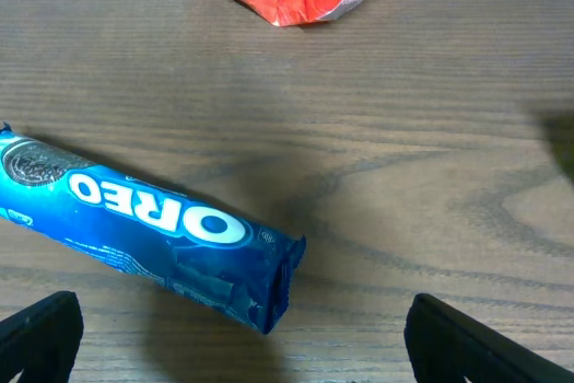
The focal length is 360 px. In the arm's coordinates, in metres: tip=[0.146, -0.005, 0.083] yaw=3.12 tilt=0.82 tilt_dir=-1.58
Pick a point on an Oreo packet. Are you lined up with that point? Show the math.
Oreo packet: pixel (222, 258)
Going straight down, the gripper lands at: (239, 315)
Gap right in the image ≈ -0.008 m
Gap up in the image ≈ 0.024 m
Image right, in the arm's axes = (cos(yaw), sin(yaw)) = (cos(3.12), sin(3.12)) = (-1.000, 0.022)
Image up, in the arm's axes = (-sin(yaw), cos(yaw)) = (-0.022, -1.000)
Move = gap right × image right + gap up × image up = -0.008 × (-1.000, 0.022) + 0.024 × (-0.022, -1.000) = (0.007, -0.024) m
Goal = tip + move = (0.146, -0.005) + (0.007, -0.024) = (0.153, -0.029) m
Distance to move = √(0.007² + (-0.024)²) = 0.025 m
Lined up (within 0.02 m)? 0.025 ≥ 0.02, so no
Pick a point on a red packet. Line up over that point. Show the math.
Red packet: pixel (290, 7)
Going straight down, the gripper lands at: (239, 315)
Gap right in the image ≈ 0.032 m
Gap up in the image ≈ 0.195 m
Image right, in the arm's axes = (cos(yaw), sin(yaw)) = (cos(3.12), sin(3.12)) = (-1.000, 0.022)
Image up, in the arm's axes = (-sin(yaw), cos(yaw)) = (-0.022, -1.000)
Move = gap right × image right + gap up × image up = 0.032 × (-1.000, 0.022) + 0.195 × (-0.022, -1.000) = (-0.036, -0.194) m
Goal = tip + move = (0.146, -0.005) + (-0.036, -0.194) = (0.110, -0.199) m
Distance to move = √((-0.036)² + (-0.194)²) = 0.197 m
Lined up already (within 0.02 m)? 0.197 ≥ 0.02, so no
